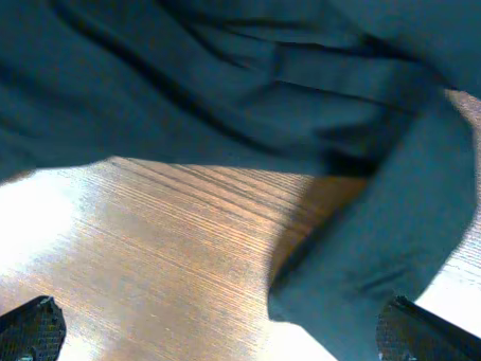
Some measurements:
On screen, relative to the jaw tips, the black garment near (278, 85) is higher.
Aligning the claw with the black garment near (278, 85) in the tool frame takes 4.3 cm right and 3.5 cm up.
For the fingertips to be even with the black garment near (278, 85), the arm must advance 20.0 cm.
